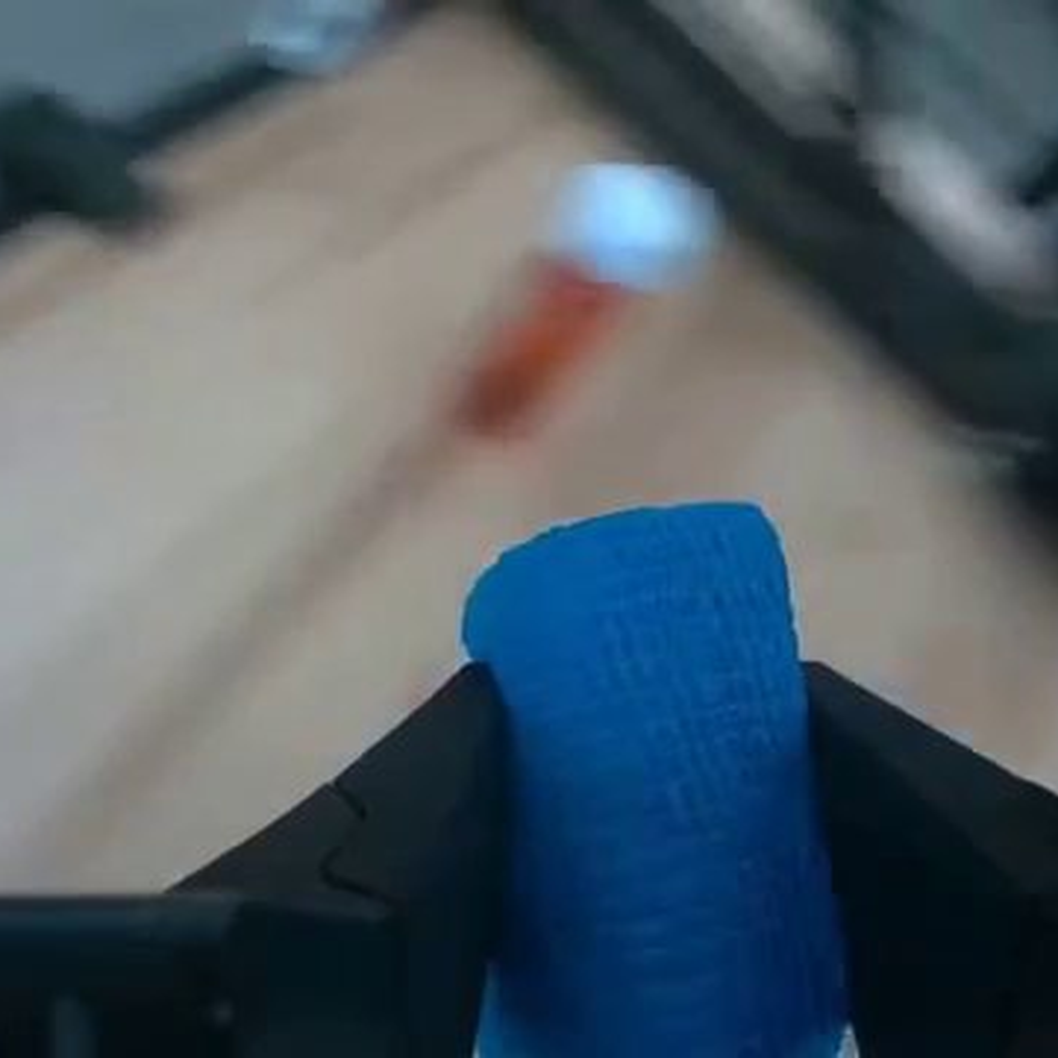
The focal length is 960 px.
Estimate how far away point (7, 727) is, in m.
0.24
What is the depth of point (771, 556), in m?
0.10
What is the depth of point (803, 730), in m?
0.09
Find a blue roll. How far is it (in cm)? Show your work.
Location: (671, 953)
Edge pixels: (513, 792), (810, 779)
Apparent size = sqrt((810 - 513)^2 + (792 - 779)^2) = 297 px
Real size ≈ 2.8 cm
Depth = focal length * real size / apparent size = 960 * 2.8 / 297 = 9.1 cm
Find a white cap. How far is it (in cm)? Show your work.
Location: (639, 218)
Edge pixels: (624, 286), (648, 165)
Apparent size = sqrt((648 - 624)^2 + (286 - 165)^2) = 123 px
Real size ≈ 3.3 cm
Depth = focal length * real size / apparent size = 960 * 3.3 / 123 = 25.8 cm
